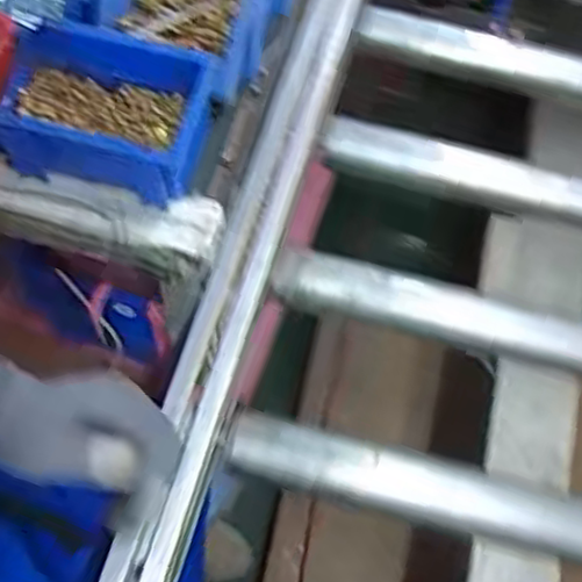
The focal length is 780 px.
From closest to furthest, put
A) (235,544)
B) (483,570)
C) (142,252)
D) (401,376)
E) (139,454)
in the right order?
1. (139,454)
2. (142,252)
3. (483,570)
4. (401,376)
5. (235,544)

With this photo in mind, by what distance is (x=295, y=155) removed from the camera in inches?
27.55

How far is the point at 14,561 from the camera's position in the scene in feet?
1.991

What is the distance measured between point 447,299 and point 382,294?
2.08 inches

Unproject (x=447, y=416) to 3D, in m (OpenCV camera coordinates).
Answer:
(0.201, 0.161, 0.995)

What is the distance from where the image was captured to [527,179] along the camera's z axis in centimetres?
69.7

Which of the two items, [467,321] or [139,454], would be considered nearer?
[139,454]

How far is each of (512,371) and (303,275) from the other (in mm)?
320

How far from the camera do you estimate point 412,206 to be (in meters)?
1.432

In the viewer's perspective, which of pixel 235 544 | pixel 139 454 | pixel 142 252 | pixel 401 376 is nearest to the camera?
pixel 139 454

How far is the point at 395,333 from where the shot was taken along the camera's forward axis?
3.385 feet

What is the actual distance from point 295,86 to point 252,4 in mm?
95

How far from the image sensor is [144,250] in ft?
1.948

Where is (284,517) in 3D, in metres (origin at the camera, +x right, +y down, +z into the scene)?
(-0.010, 0.319, 1.096)

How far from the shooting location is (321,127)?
28.36 inches

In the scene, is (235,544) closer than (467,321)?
No

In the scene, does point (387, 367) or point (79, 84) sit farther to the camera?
point (387, 367)

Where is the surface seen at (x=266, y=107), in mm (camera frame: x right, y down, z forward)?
(-21, -161, 694)

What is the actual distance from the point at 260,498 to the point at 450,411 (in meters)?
0.339

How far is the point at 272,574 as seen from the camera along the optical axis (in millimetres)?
1066

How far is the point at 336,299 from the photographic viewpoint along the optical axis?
64.0cm

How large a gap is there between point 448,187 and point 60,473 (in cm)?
43.7

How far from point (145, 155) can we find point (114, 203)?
76 millimetres
